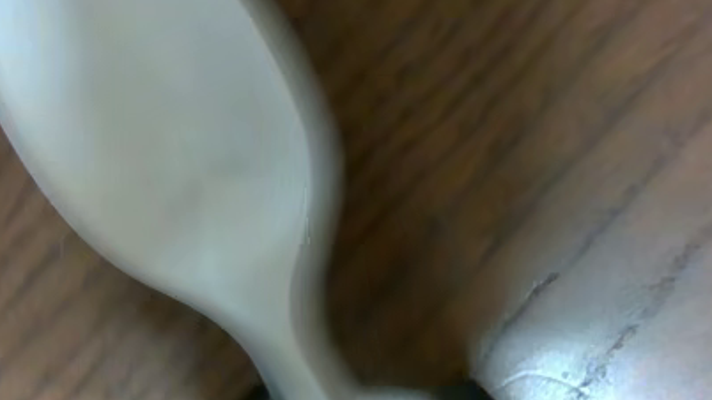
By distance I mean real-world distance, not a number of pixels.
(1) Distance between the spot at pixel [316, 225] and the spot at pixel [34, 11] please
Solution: 46 mm
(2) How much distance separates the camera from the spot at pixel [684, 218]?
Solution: 84 mm
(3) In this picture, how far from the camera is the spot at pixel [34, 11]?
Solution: 74 mm
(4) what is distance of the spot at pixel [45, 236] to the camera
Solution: 91 mm
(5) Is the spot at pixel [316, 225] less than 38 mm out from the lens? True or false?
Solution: False
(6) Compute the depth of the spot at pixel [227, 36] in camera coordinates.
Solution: 75 mm
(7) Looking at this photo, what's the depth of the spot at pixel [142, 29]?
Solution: 74 mm
